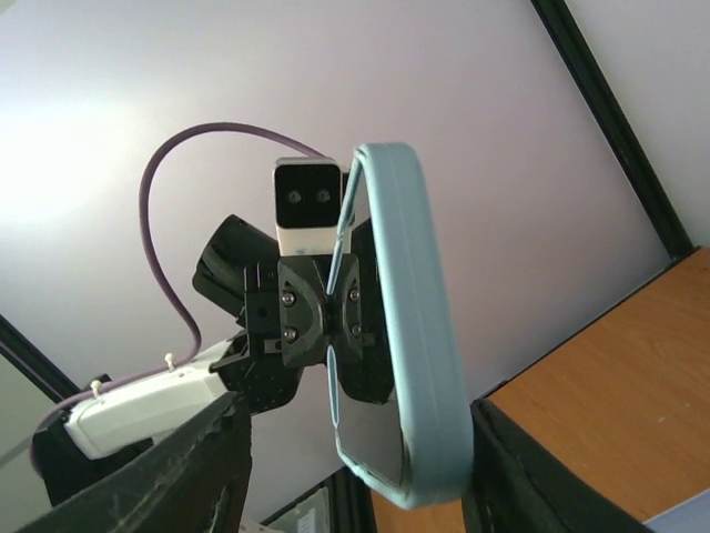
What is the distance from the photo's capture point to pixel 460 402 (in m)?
0.074

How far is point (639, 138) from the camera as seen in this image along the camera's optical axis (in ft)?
2.362

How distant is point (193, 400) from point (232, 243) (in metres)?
0.157

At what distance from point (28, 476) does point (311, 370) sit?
2.086 feet

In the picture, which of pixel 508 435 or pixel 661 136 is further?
pixel 661 136

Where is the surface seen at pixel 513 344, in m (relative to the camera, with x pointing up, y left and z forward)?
(-0.153, -0.301, 0.824)

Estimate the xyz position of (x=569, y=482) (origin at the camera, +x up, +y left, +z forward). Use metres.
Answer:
(-0.031, -0.030, 0.061)

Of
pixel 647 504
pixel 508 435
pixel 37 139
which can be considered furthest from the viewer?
pixel 37 139

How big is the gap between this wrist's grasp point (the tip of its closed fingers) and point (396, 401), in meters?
0.021

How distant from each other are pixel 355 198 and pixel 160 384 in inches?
14.30

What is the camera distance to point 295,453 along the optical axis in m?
0.840

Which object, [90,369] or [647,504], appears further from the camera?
[90,369]

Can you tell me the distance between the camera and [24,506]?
0.891 m

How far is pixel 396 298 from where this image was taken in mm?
79

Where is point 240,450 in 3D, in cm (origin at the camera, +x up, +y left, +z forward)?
(-3.3, 2.0, 7.7)

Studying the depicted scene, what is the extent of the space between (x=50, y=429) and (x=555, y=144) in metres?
0.803

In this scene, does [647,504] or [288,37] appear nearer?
[647,504]

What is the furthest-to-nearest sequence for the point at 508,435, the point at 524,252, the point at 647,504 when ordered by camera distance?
the point at 524,252, the point at 647,504, the point at 508,435

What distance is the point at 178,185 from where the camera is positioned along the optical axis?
2.244 feet

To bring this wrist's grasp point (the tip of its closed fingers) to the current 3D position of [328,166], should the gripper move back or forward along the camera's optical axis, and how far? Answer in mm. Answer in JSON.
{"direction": "forward", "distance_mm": 174}

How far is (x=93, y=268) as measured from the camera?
704mm

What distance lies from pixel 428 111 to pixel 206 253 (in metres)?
0.502

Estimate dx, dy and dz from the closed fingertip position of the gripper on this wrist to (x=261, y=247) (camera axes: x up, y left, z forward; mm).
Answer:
(46, 76, 252)

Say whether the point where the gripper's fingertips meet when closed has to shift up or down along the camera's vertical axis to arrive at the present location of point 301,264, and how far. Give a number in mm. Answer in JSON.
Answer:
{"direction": "up", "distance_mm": 32}

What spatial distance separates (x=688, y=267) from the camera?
0.706 metres

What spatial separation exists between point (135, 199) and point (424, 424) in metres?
0.723

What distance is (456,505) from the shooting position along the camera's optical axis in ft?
2.007
